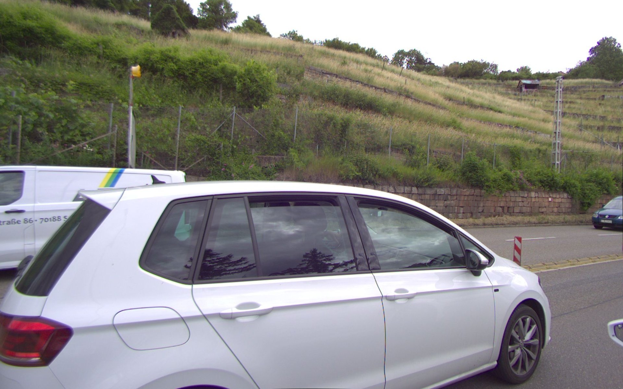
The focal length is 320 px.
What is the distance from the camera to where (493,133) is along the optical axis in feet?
90.0

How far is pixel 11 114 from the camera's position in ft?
28.2

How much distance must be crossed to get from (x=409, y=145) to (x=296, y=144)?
7082mm

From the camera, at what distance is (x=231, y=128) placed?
12.3m

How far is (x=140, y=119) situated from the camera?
40.8 feet

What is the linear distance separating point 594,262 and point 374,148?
10.1 metres

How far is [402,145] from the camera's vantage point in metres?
16.9

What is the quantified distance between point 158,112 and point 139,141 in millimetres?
2903

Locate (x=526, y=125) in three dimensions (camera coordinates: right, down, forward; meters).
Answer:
(21.95, -7.07, 33.05)

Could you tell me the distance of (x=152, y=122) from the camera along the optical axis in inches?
472

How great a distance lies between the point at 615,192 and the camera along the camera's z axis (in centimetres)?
2140

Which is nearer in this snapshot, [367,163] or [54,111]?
[54,111]

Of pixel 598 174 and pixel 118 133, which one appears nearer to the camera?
pixel 118 133

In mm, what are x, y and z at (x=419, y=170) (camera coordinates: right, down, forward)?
(4982, -1186, 15063)

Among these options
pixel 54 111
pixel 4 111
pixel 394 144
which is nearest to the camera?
pixel 4 111

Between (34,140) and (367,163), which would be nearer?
(34,140)

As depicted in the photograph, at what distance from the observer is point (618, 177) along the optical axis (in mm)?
22234

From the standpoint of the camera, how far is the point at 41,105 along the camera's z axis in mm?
9205

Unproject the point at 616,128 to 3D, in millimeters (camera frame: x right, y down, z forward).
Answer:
(39009, -8511, 41236)

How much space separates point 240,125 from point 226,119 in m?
1.38

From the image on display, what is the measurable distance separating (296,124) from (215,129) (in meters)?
3.45

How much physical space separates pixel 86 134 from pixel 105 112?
9.12ft

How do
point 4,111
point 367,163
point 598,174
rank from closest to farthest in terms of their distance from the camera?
point 4,111
point 367,163
point 598,174
